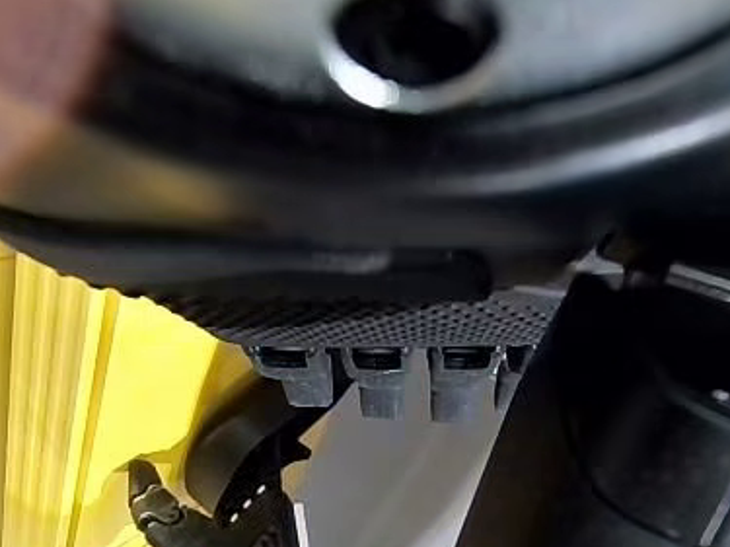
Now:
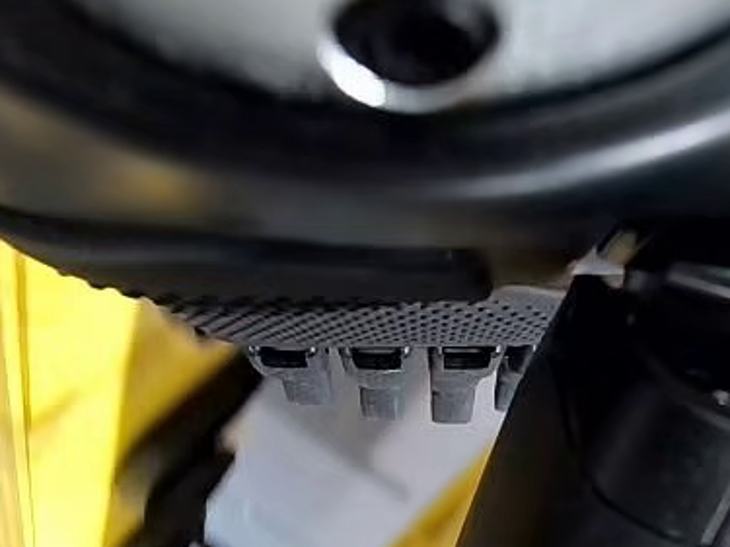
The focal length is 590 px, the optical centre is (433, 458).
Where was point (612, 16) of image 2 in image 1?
on the gripper
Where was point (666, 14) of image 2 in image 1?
on the gripper
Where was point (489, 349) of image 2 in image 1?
on the gripper
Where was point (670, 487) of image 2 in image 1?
on the gripper
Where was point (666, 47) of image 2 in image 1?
on the gripper
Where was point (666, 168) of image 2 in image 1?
on the gripper
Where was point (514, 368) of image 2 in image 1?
on the gripper
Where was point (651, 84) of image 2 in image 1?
on the gripper
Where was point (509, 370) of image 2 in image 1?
on the gripper
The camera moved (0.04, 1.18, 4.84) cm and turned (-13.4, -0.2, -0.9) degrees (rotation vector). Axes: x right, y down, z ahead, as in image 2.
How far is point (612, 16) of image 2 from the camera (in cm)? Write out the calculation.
Same point in image 1: it moves with the camera, so can't triangulate
Estimated depth ≈ 4.4 cm
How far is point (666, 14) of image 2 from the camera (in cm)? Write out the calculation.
Same point in image 1: it moves with the camera, so can't triangulate
Estimated depth ≈ 4.4 cm
